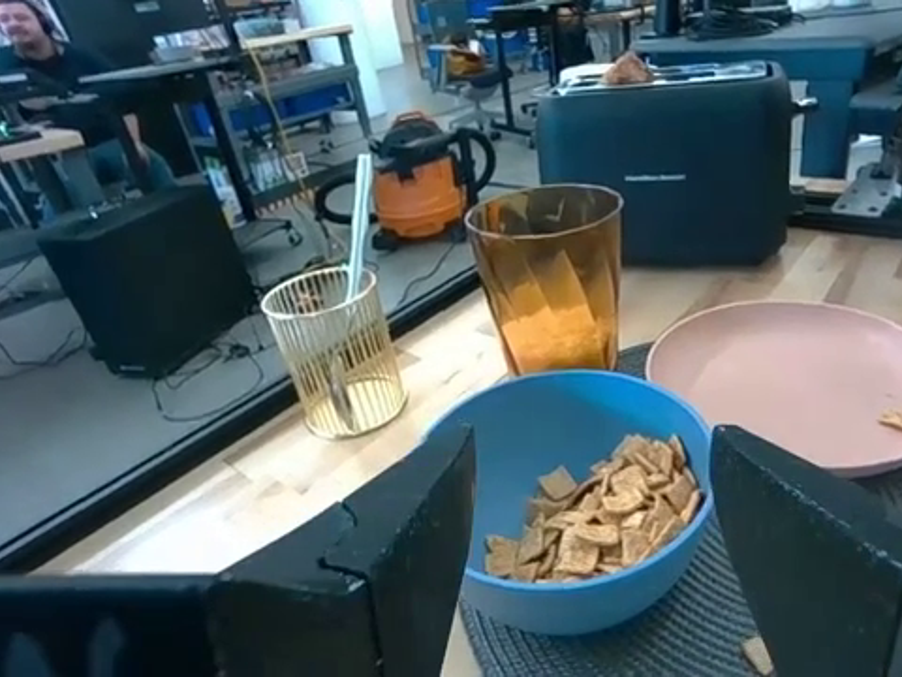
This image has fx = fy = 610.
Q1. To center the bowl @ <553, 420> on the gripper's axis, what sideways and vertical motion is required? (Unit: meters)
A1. left: 0.003; down: 0.109

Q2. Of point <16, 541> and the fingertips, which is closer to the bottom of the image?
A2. point <16, 541>

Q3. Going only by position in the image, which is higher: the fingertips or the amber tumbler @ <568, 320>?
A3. the amber tumbler @ <568, 320>

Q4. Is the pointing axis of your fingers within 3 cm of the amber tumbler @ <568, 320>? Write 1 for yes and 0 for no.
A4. 0

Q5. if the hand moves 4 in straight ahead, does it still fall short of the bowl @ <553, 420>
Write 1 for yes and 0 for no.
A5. 1

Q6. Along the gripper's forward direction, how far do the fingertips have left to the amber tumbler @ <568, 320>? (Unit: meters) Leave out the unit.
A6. 0.234

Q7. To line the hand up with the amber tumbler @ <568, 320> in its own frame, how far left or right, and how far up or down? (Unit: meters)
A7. right: 0.005; down: 0.050

